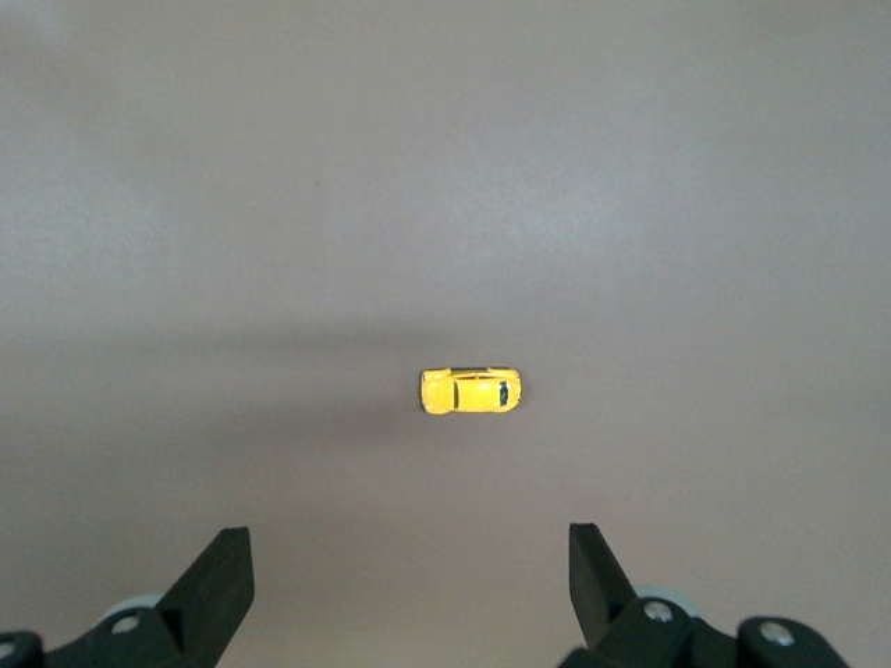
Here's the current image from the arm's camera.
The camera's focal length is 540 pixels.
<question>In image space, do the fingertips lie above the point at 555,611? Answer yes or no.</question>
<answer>Yes.</answer>
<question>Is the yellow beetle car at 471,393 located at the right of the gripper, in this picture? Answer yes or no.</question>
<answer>Yes</answer>
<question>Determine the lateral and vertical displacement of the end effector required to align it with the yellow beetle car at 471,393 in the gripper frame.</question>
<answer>Right by 3.8 cm, then down by 4.5 cm.</answer>
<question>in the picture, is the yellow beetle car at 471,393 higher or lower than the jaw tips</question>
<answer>Higher.</answer>
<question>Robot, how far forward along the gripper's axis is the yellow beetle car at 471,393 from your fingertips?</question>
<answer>39.4 cm.</answer>
